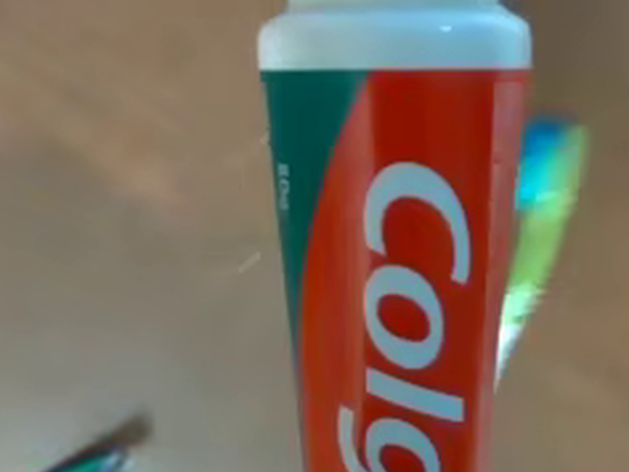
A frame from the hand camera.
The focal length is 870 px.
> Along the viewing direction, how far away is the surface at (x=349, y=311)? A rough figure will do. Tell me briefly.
Looks like 68mm.
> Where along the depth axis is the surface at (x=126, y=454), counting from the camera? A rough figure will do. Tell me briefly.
About 284mm.
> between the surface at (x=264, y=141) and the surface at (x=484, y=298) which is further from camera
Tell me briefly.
Farther: the surface at (x=264, y=141)
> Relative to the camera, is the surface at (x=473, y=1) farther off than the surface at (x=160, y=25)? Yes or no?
no
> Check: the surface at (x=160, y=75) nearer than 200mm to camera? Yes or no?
no
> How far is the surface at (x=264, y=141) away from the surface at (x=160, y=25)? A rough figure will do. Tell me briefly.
About 52mm, straight-line.
